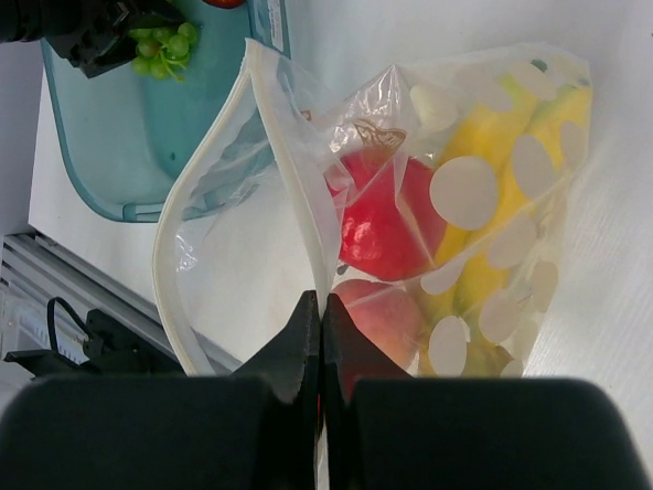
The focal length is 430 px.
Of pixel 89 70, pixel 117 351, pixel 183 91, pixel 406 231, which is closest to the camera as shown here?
pixel 406 231

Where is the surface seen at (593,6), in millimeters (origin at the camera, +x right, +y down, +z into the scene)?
(175, -156, 280)

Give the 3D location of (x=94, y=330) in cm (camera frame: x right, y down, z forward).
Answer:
(-30.0, 11.0, 55.4)

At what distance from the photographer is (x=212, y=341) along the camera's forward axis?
1.561 feet

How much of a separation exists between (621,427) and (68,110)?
492 mm

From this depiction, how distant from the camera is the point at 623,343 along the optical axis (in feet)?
0.975

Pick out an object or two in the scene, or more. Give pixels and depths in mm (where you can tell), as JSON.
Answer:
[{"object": "clear crinkly white-dotted plastic bag", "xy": [455, 196]}, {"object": "red apple", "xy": [383, 224], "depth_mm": 218}]

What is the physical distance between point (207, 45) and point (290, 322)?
0.389 metres

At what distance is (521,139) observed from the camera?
0.768 ft

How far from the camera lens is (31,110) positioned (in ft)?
1.952

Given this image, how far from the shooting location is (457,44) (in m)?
0.320

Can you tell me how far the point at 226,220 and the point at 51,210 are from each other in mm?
305

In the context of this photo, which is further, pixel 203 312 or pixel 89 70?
pixel 203 312

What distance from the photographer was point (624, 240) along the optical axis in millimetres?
289

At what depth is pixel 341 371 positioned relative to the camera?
8.0cm

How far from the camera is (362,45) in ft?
1.158

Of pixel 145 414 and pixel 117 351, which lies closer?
pixel 145 414

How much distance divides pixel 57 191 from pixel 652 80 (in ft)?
2.091
